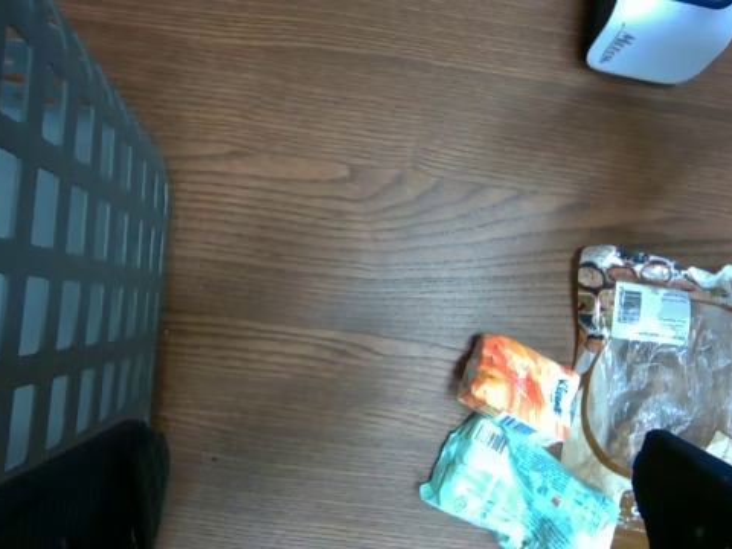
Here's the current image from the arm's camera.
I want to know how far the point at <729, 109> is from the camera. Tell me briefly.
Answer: Somewhere near 0.38 m.
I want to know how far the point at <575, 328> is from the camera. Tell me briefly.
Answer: Somewhere near 0.36 m.
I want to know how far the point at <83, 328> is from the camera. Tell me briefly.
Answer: Somewhere near 0.22 m.
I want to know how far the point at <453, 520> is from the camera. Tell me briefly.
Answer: Somewhere near 0.35 m.
